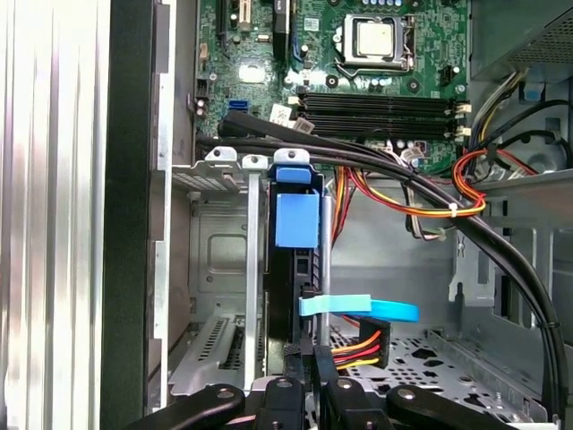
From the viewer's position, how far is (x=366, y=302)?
0.167 metres

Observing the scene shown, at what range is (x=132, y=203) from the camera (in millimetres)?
152

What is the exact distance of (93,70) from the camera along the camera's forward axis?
12.73 inches

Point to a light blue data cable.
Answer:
(358, 309)

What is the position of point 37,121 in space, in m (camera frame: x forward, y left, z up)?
(0.321, 0.229, 0.090)

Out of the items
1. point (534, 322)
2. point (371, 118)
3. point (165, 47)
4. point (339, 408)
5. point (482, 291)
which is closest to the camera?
point (339, 408)

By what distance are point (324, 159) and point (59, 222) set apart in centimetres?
25.1

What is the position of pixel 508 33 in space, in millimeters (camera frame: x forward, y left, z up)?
(280, -177, 149)

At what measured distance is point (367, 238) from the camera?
1.092ft

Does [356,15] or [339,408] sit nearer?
[339,408]

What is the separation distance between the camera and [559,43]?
26.4 centimetres

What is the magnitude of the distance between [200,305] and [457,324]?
0.242 metres

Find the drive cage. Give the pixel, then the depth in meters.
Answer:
[219, 242], 0.323 meters

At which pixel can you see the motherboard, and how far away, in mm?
[358, 81], 317 mm

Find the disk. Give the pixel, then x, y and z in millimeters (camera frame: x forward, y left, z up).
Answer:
(292, 269), at (177, -3, -25)

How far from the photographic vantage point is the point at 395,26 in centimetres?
31.4

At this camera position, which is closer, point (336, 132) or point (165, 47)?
point (165, 47)

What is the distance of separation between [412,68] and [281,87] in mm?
120

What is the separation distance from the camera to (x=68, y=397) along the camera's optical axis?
0.323 meters

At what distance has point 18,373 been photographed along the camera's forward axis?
32.0 cm

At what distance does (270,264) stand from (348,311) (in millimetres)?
43
